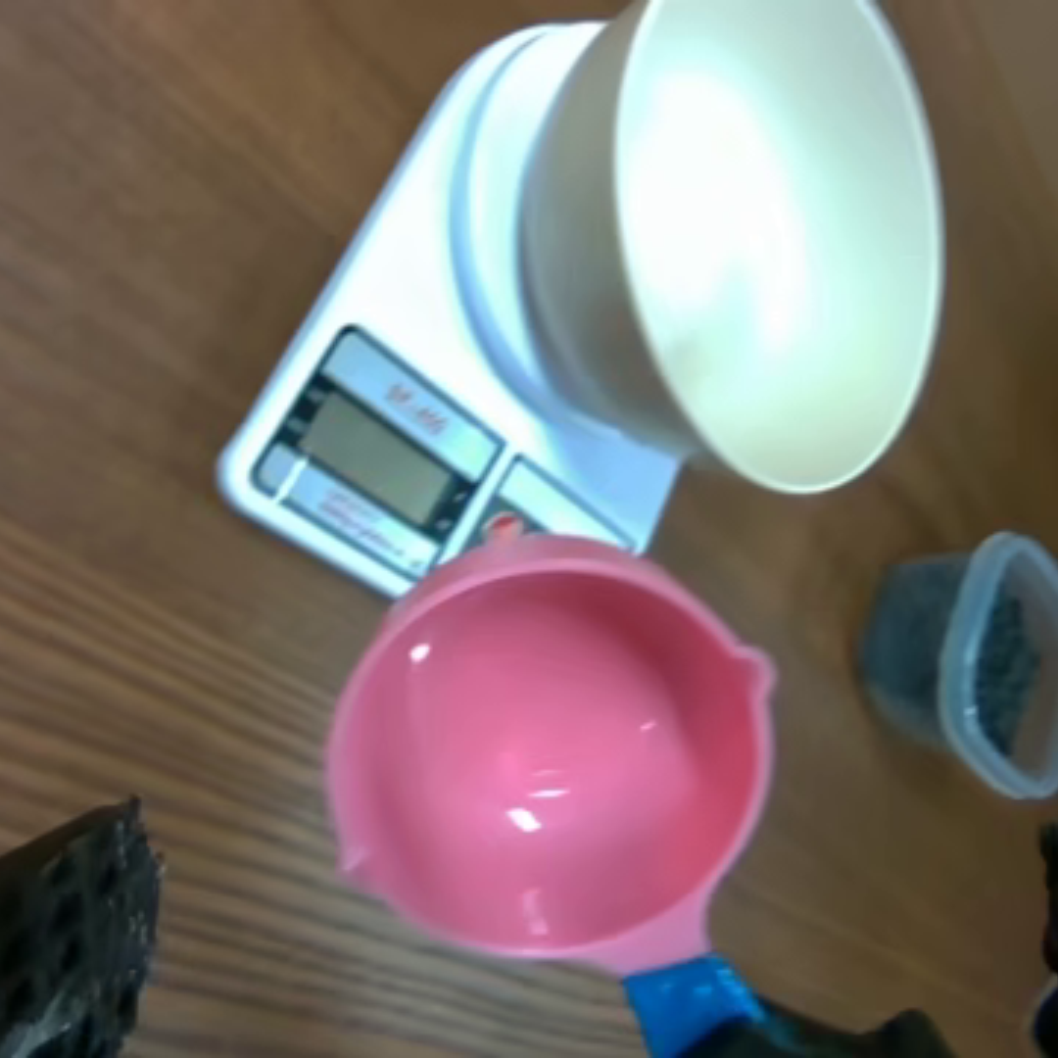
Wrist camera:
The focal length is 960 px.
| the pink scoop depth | 18.2 cm |
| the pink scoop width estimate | 7.5 cm |
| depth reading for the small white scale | 29.6 cm |
